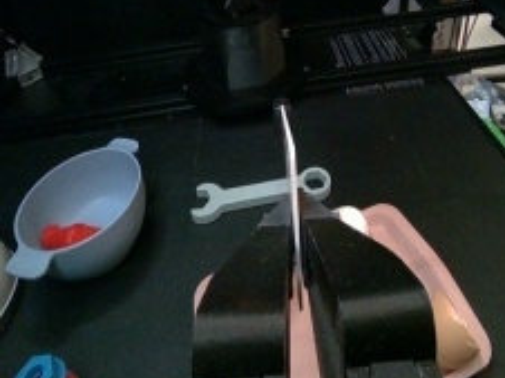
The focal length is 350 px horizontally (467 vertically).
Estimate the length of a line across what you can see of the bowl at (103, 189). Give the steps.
True size ≈ 12.3 cm
Opposite edges: (75, 157), (75, 278)
Apparent size = 278 - 157 = 121 px
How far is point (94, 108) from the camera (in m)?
0.579
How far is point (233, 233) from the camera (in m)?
0.403
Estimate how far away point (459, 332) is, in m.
0.264
